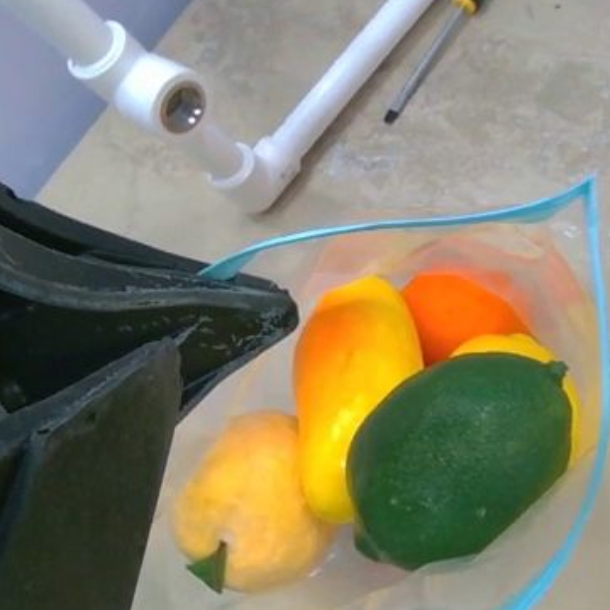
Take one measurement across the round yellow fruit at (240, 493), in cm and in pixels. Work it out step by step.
True size ~ 6.5 cm
Endpoints: (220, 438), (274, 586)
Size in pixels = sqrt((274 - 220)**2 + (586 - 438)**2) = 158 px
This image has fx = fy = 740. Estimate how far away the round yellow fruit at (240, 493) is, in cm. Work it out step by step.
Depth = focal length * true size / size in pixels = 740 * 6.5 / 158 = 30.4 cm
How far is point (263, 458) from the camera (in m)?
0.311
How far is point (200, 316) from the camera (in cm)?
19.0
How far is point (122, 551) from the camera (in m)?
0.116
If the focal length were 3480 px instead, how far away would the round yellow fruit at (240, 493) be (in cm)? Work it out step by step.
Depth = focal length * true size / size in pixels = 3480 * 6.5 / 158 = 143.2 cm
